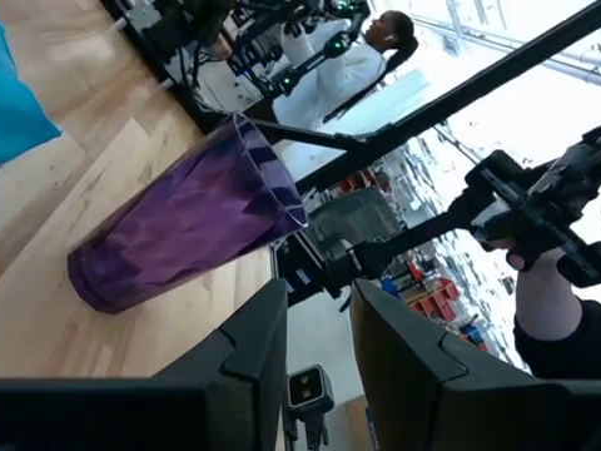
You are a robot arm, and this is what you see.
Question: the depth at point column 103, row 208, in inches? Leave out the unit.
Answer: 14.1

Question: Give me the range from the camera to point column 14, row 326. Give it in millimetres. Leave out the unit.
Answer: 224

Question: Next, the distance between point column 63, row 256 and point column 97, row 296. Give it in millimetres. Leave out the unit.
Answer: 39

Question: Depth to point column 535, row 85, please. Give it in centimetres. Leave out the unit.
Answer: 369.0

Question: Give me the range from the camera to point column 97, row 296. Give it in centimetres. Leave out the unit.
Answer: 28.2

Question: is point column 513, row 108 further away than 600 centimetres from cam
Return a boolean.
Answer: False

